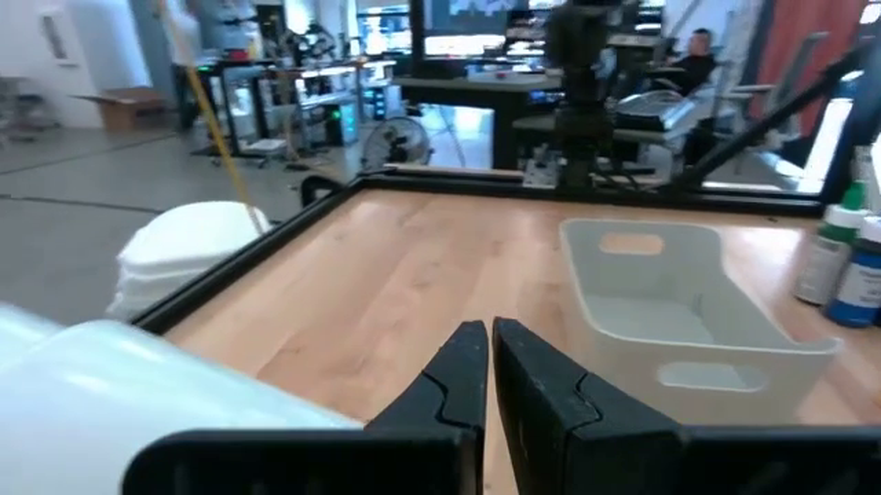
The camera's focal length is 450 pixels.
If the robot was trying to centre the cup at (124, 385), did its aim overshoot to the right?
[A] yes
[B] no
[A]
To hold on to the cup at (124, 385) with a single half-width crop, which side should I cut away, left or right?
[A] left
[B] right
[B]
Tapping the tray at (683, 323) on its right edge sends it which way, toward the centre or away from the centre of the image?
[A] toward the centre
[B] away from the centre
[A]
